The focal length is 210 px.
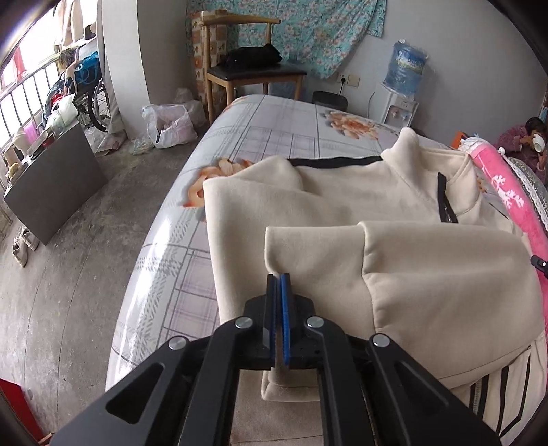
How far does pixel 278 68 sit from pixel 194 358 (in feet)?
3.424

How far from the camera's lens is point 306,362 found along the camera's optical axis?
0.064 metres

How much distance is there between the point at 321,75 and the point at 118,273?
158.3cm

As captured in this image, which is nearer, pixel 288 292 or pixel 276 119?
pixel 288 292

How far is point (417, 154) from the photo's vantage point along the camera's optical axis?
190 millimetres

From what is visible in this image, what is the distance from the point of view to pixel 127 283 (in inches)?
22.74

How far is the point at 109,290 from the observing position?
0.551 meters

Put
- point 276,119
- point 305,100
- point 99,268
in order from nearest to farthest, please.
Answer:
1. point 276,119
2. point 99,268
3. point 305,100

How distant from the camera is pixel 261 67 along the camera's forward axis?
2.422ft

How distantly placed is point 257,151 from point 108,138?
4.677ft

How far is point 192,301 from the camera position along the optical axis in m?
0.127

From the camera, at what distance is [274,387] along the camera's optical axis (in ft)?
0.294

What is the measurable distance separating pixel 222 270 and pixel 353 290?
81 millimetres

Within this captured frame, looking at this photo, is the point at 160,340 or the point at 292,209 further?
the point at 292,209

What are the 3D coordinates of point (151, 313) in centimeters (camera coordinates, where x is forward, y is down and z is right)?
(11.9, 5.7, -8.3)

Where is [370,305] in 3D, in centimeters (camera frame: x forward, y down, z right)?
(11.3, 4.6, 5.9)

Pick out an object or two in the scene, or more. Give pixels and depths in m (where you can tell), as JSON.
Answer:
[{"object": "wooden chair", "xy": [255, 73], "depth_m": 0.682}, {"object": "water dispenser", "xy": [404, 75]}, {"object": "cream sweatshirt", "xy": [343, 206], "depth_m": 0.170}, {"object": "bed sheet", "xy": [260, 137], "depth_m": 0.247}, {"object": "seated person", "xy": [527, 137]}]

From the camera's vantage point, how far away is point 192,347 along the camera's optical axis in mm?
67
